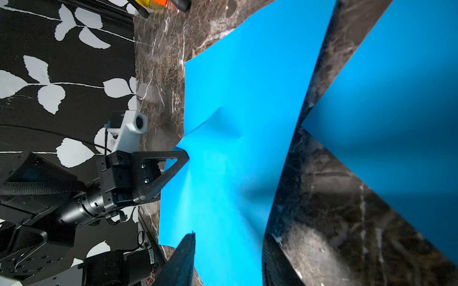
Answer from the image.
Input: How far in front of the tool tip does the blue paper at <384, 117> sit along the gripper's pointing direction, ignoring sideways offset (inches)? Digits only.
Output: 0.3
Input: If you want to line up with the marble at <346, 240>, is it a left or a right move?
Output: right
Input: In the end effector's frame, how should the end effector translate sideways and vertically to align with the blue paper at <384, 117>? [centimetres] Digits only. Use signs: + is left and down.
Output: -7.1, -6.6
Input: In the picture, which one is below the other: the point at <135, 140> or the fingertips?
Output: the fingertips
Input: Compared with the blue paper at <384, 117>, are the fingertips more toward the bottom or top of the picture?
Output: bottom
